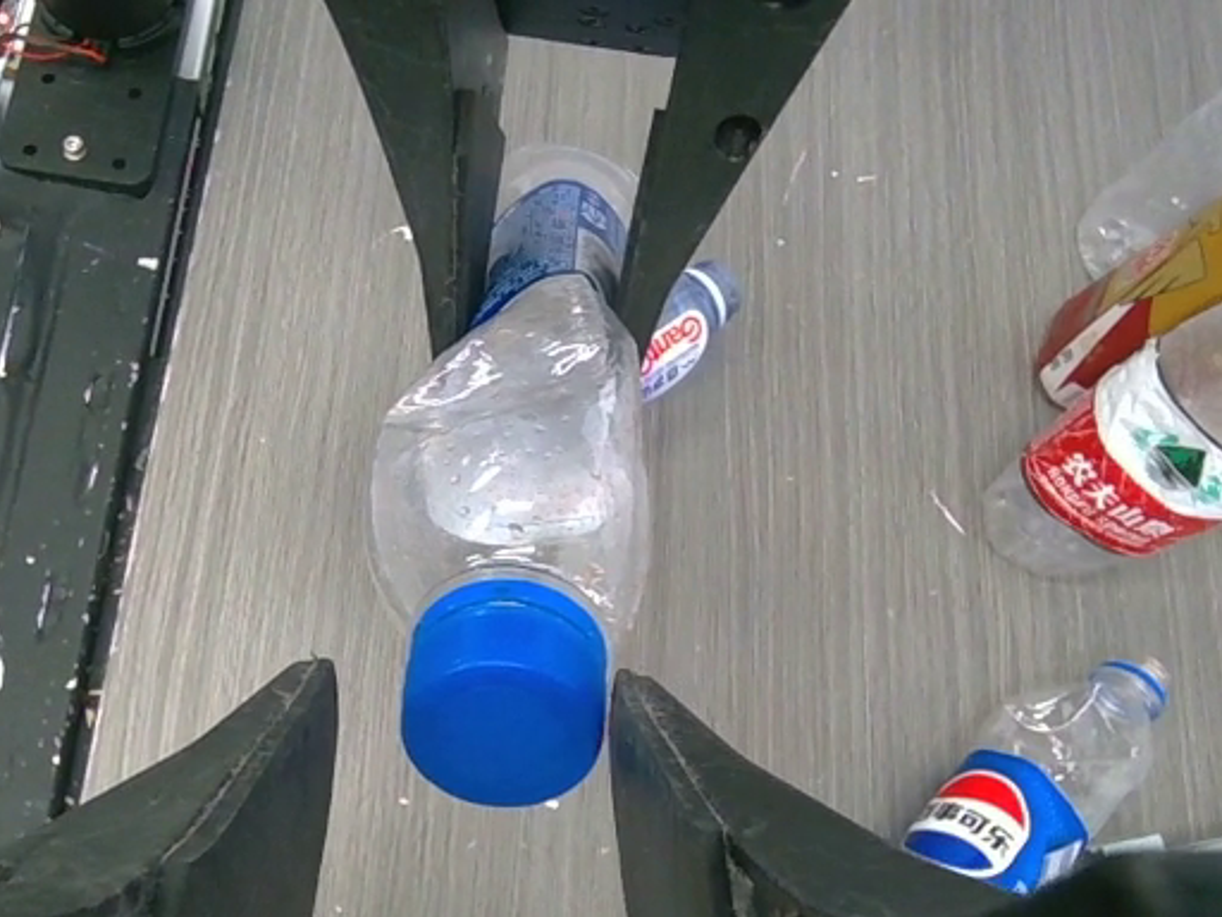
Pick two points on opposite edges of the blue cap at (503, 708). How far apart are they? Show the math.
True span ≈ 3.3 cm
Edges: (498, 806), (510, 581)
Span in pixels = √((510 - 498)² + (806 - 581)²) = 225 px
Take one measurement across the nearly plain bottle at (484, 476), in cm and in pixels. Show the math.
True span ≈ 4.8 cm
Edges: (373, 476), (645, 476)
Span in pixels = 645 - 373 = 272 px
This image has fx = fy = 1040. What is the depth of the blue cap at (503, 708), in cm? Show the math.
Distance = focal length × true span / span in pixels = 1040 × 3.3 / 225 = 15.3 cm
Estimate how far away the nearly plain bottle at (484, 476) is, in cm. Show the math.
Distance = focal length × true span / span in pixels = 1040 × 4.8 / 272 = 18.4 cm
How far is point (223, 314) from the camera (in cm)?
47.3
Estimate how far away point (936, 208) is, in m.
0.545
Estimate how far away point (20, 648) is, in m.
0.422
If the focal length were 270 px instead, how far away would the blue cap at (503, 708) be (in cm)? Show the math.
Distance = focal length × true span / span in pixels = 270 × 3.3 / 225 = 4.0 cm
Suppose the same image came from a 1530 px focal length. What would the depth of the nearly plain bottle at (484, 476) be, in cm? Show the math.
Distance = focal length × true span / span in pixels = 1530 × 4.8 / 272 = 27.0 cm
